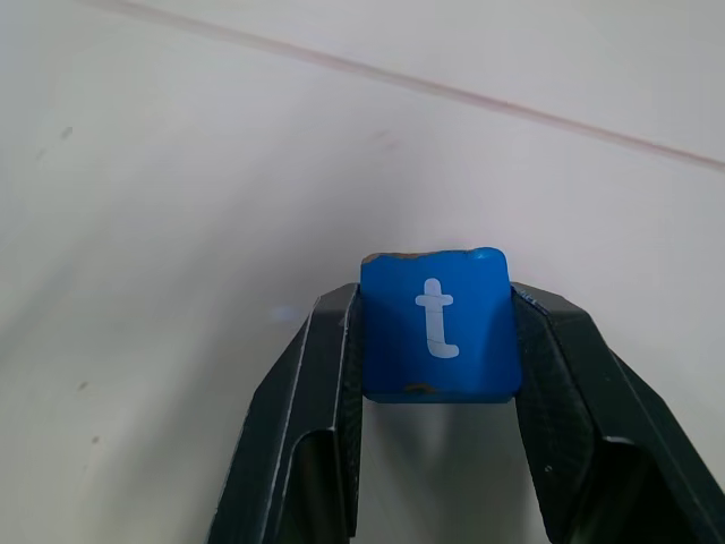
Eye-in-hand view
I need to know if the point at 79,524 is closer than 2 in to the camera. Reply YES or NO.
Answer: NO
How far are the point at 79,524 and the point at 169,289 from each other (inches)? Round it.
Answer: ~2 in
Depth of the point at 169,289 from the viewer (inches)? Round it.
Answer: ~4 in
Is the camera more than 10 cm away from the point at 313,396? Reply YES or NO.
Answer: NO
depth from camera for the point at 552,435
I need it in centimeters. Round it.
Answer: ~7 cm
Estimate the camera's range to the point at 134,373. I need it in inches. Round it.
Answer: ~4 in
